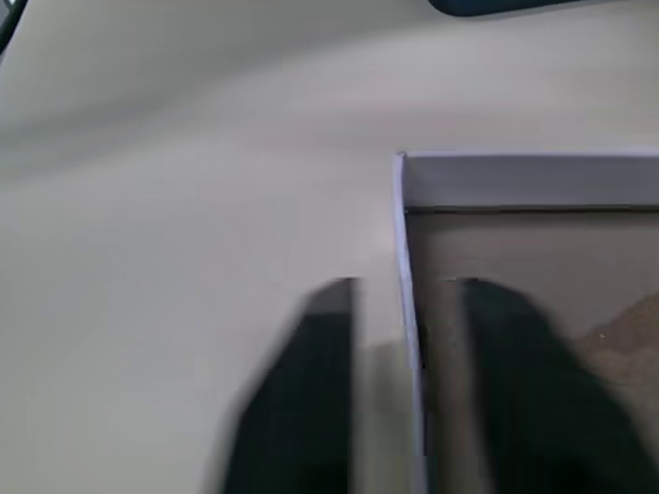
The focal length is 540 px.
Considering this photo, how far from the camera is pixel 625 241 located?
0.413ft

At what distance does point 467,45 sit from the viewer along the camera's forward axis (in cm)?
17.5

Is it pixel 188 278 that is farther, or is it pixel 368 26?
pixel 368 26

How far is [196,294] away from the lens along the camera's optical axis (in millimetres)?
125

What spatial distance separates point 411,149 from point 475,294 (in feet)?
0.181

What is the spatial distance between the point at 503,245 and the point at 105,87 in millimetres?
133

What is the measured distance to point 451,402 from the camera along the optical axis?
95 mm

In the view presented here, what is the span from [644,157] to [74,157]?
0.501 feet

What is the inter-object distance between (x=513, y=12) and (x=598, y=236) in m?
0.099

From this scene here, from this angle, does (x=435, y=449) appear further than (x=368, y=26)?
No

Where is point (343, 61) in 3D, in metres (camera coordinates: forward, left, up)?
(0.173, -0.005, 0.059)

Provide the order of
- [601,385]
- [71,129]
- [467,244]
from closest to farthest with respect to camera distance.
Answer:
[601,385]
[467,244]
[71,129]

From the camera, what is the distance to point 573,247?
125 millimetres

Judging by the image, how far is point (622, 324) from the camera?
0.368ft

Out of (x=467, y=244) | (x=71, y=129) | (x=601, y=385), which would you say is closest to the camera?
(x=601, y=385)

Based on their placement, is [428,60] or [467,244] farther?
[428,60]

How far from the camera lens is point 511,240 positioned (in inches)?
4.94

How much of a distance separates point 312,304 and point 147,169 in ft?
0.222

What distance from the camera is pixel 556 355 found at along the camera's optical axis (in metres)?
0.085

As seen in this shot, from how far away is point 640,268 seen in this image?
0.122 m

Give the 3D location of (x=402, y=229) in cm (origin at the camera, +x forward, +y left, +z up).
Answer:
(12.4, -1.7, 0.4)

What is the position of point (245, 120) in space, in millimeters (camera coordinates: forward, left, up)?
(160, 24, 37)

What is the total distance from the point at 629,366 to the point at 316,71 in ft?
0.402
